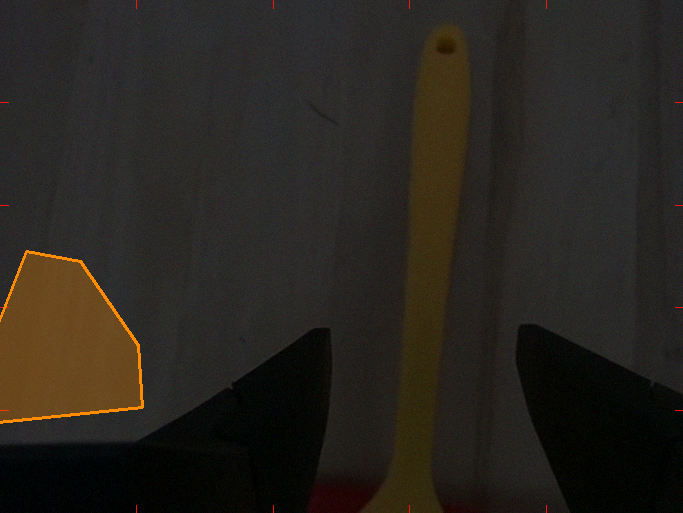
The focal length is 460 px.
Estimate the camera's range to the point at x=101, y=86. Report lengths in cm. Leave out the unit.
15.8
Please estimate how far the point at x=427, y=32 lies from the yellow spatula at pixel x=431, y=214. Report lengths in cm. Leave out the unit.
6.3
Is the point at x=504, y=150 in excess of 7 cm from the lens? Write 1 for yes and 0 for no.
1
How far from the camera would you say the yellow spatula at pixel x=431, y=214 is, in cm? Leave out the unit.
13.4
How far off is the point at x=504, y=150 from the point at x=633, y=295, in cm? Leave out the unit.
5.9
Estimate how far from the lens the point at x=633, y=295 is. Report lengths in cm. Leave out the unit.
13.2
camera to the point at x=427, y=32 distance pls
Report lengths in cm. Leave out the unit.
15.0
